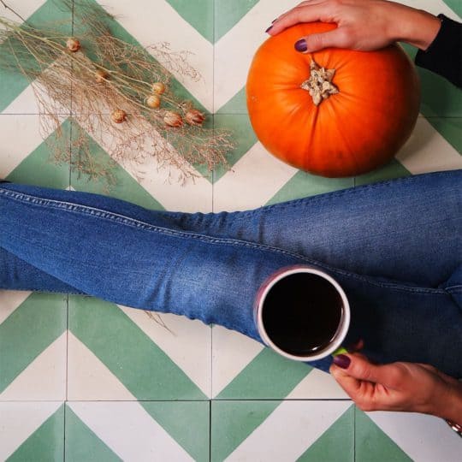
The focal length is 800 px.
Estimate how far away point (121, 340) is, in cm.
110.6
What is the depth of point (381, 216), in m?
0.982
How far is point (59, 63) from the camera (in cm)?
107.4
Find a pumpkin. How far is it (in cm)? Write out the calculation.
Position in the image: (337, 115)
Endpoints: (246, 89), (416, 118)
Size in pixels = sqrt((416 - 246)**2 + (118 - 89)**2) = 172 px
Physical size ~ 20.2 cm
Distance = focal length * physical size / size in pixels = 800 * 20.2 / 172 = 94.0 cm
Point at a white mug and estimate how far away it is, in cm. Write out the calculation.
Position in the image: (313, 315)
Endpoints: (257, 294), (347, 328)
Size in pixels = sqrt((347 - 257)**2 + (328 - 294)**2) = 96 px
Physical size ~ 9.7 cm
Distance = focal length * physical size / size in pixels = 800 * 9.7 / 96 = 80.8 cm
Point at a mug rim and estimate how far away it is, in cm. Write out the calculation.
Position in the image: (341, 323)
Endpoints: (263, 284), (342, 341)
Size in pixels = sqrt((342 - 263)**2 + (341 - 284)**2) = 97 px
Physical size ~ 9.6 cm
Distance = focal length * physical size / size in pixels = 800 * 9.6 / 97 = 79.2 cm
